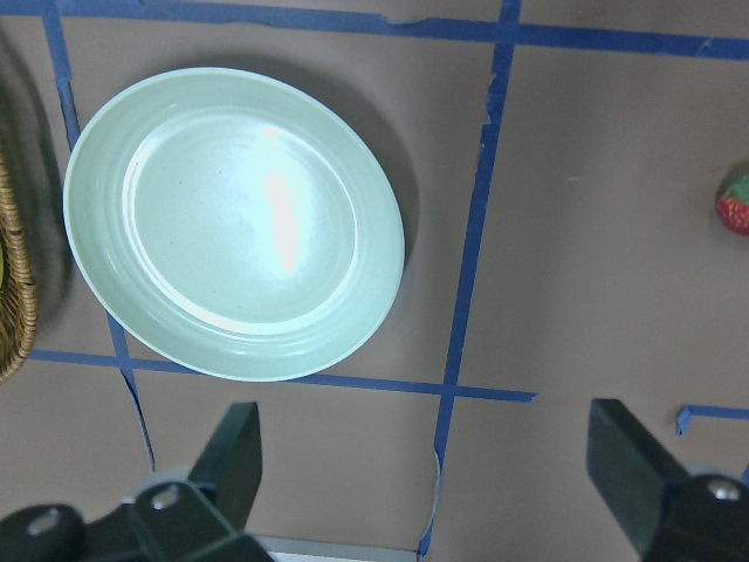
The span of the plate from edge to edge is 19.2 cm.
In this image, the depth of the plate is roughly 32.7 cm.
